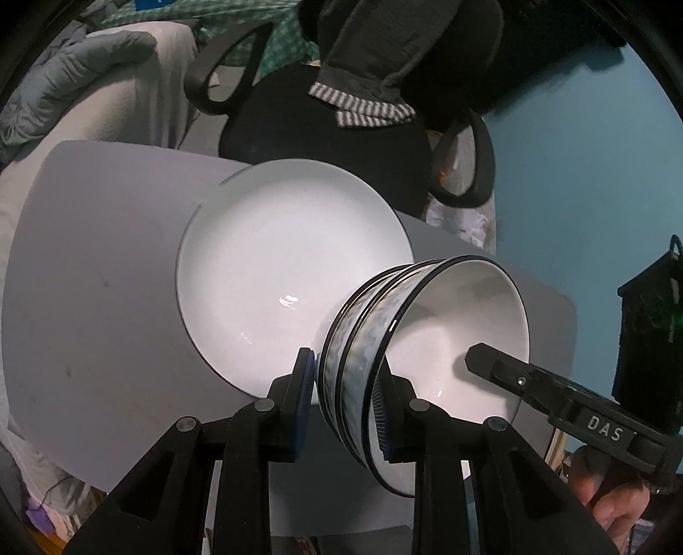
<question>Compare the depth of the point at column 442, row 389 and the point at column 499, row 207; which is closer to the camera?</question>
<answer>The point at column 442, row 389.</answer>
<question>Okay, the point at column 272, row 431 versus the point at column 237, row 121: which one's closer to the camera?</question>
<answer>The point at column 272, row 431.</answer>
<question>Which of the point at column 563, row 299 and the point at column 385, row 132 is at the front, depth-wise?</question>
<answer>The point at column 563, row 299.</answer>
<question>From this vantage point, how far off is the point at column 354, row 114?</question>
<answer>0.493 m.</answer>
